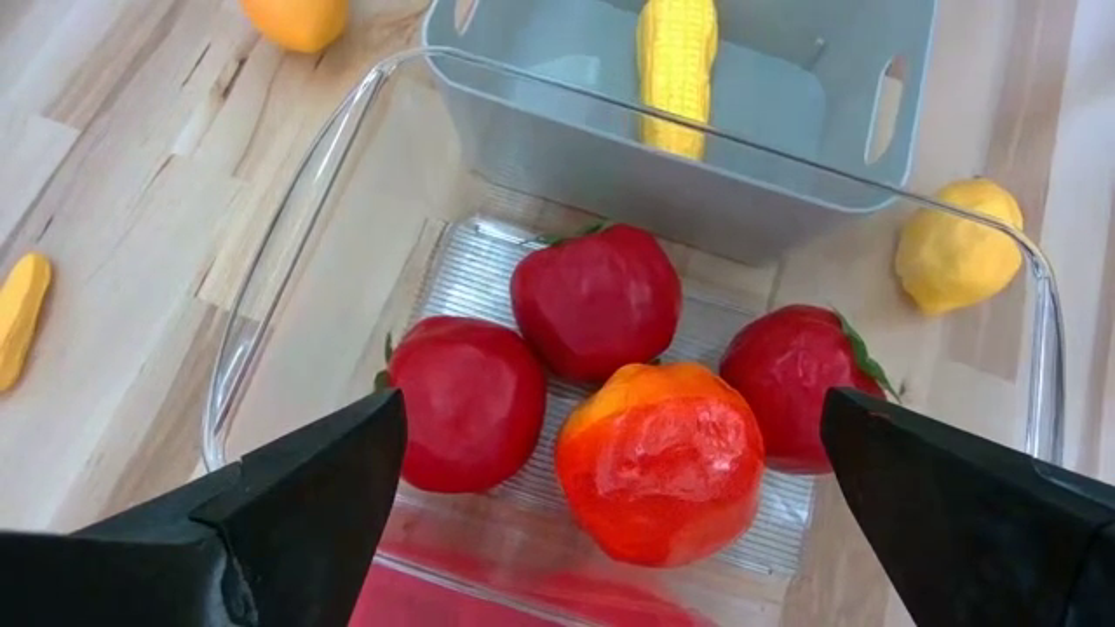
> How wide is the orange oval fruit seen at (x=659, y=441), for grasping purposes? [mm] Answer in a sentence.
The width of the orange oval fruit seen at (x=659, y=441) is 71 millimetres.
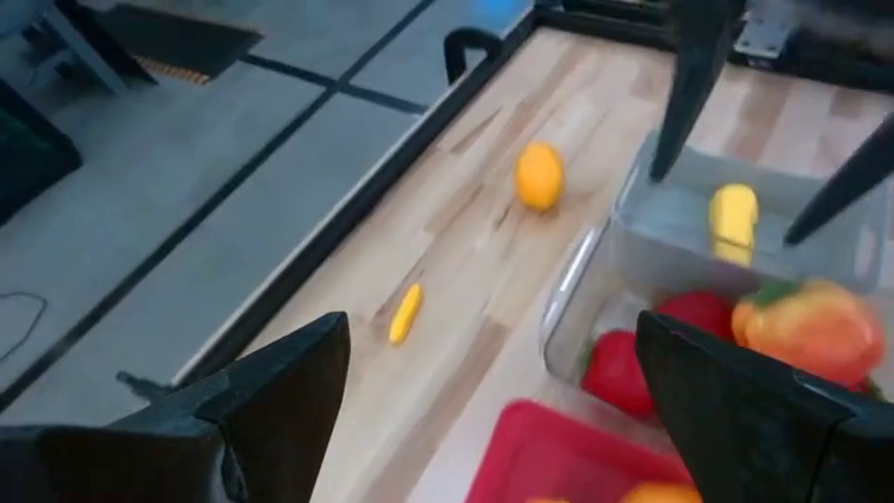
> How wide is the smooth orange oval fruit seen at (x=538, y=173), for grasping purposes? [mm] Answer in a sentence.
The width of the smooth orange oval fruit seen at (x=538, y=173) is 50 millimetres.
